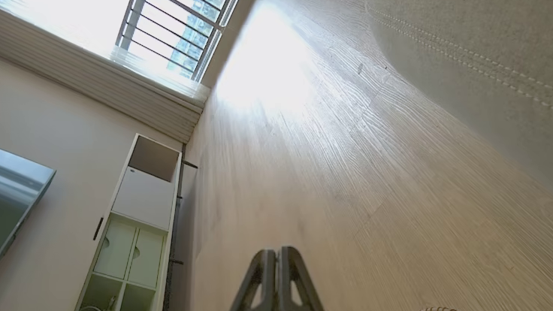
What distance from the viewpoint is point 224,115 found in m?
2.674

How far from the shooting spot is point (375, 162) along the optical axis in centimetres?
86.4

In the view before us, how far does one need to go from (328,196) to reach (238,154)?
1.036 m

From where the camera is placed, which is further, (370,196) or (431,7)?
(370,196)

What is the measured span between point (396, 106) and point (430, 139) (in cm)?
17.1

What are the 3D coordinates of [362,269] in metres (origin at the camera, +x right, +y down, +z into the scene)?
(0.179, 0.237, 0.749)

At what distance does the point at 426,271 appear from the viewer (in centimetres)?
60.7

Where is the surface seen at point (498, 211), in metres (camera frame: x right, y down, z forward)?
(0.330, 0.084, 0.544)

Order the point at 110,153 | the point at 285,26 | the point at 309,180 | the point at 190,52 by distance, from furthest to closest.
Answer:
1. the point at 190,52
2. the point at 110,153
3. the point at 285,26
4. the point at 309,180

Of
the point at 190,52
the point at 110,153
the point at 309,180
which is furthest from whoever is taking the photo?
the point at 190,52

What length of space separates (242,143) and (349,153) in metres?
1.037

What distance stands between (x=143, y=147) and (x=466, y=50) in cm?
239.8

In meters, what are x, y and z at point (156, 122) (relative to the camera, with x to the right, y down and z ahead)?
(-1.121, -0.304, 3.509)

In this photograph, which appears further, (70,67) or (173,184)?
(70,67)

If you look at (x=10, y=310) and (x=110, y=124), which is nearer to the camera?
(x=10, y=310)

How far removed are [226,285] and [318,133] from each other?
2.236 feet

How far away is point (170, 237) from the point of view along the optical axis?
187.0cm

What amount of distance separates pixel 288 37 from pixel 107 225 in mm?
1295

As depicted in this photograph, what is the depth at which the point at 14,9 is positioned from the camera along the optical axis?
3050 mm

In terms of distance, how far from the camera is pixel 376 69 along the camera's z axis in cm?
103.7

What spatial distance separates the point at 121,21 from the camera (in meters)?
3.379

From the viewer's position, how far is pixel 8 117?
102.62 inches

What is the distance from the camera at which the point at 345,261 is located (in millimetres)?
807
